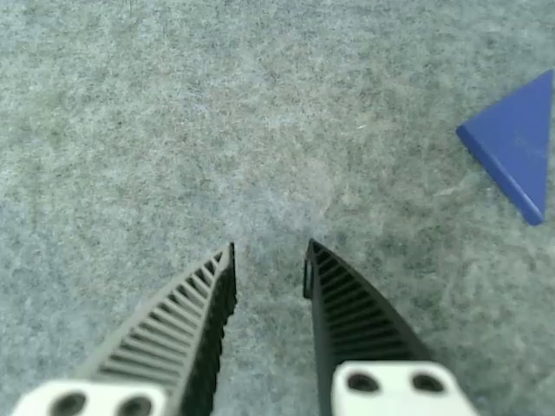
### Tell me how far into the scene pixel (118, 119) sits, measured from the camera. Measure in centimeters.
17

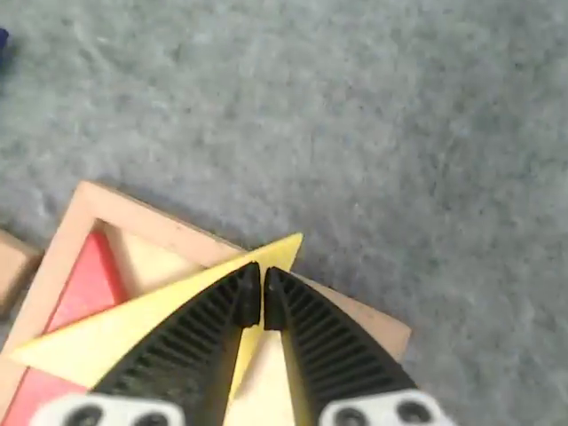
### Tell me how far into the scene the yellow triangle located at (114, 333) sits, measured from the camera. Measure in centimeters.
13

